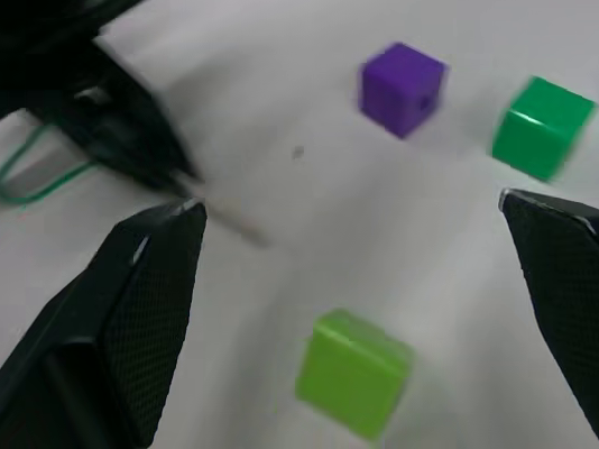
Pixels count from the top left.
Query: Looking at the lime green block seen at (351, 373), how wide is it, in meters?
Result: 0.030 meters or so.
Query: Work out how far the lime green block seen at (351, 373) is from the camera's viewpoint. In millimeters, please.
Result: The depth is 126 millimeters.
